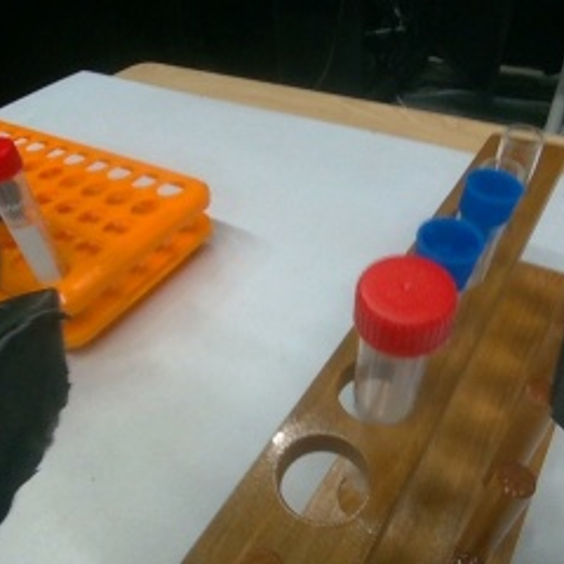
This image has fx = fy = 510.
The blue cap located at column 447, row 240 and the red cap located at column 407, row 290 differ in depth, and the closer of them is the red cap.
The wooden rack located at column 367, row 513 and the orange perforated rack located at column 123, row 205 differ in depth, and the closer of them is the wooden rack.
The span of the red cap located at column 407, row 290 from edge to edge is 1.9 cm.
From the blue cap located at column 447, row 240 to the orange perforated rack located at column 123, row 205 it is 21.6 cm.
